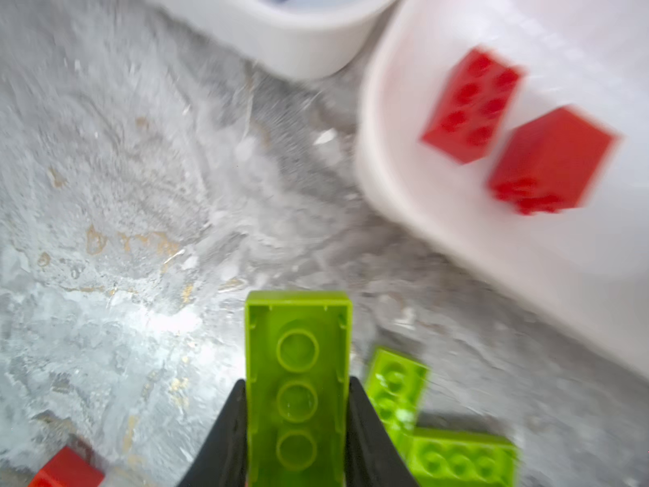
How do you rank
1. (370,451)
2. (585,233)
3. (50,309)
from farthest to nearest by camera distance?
(585,233), (50,309), (370,451)

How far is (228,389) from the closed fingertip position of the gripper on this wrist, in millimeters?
92

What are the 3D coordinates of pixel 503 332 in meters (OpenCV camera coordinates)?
(0.111, 0.052, 0.185)

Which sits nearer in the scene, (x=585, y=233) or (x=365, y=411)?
(x=365, y=411)

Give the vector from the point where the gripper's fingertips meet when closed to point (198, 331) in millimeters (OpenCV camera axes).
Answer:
(-68, 1, 66)

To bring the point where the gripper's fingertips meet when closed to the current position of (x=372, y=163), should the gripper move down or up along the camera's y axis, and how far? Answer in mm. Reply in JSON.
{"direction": "up", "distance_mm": 81}

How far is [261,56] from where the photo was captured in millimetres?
158

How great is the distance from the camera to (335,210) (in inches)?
6.73

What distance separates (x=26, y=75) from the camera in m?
0.146

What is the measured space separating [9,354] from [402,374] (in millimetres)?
239

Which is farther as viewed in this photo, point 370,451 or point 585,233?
point 585,233

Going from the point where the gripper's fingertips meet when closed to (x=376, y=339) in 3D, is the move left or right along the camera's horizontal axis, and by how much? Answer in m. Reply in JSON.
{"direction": "right", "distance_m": 0.041}

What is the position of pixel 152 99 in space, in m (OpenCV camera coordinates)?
(-0.107, -0.083, 0.156)

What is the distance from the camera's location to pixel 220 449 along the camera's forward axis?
0.063 m

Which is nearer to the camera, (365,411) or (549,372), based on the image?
(365,411)

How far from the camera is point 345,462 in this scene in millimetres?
84

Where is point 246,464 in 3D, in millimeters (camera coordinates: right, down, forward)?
(-23, 61, 79)

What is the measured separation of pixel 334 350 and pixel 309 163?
11.7 cm

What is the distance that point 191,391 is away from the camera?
161 mm

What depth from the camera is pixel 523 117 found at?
0.180 meters

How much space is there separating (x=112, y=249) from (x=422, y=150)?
198 mm

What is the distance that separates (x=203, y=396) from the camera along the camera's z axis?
16.2 centimetres

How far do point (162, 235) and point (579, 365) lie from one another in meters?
0.273

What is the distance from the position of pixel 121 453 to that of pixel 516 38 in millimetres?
339

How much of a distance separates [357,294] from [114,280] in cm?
15.1

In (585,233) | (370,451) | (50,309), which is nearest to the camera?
(370,451)

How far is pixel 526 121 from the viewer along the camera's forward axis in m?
0.181
